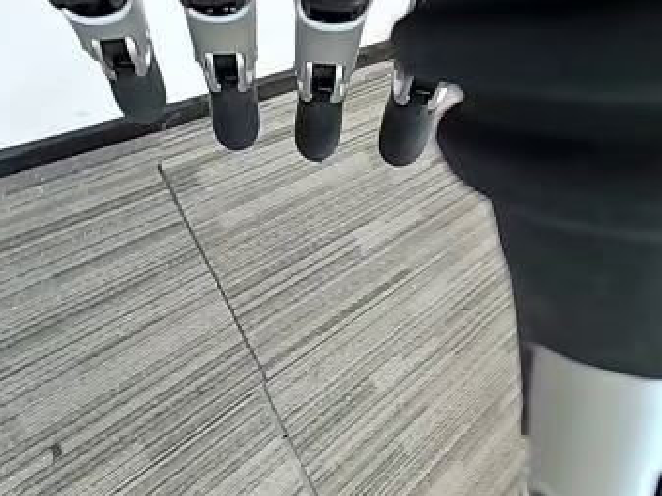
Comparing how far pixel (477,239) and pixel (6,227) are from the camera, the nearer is pixel (6,227).
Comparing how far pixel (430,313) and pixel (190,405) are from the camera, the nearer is pixel (190,405).
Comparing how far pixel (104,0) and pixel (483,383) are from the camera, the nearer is pixel (104,0).
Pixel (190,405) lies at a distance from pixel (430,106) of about 588 mm.
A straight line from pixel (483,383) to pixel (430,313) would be 169 mm long.
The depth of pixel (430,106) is 155 mm.
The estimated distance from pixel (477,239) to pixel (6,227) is 824 mm.
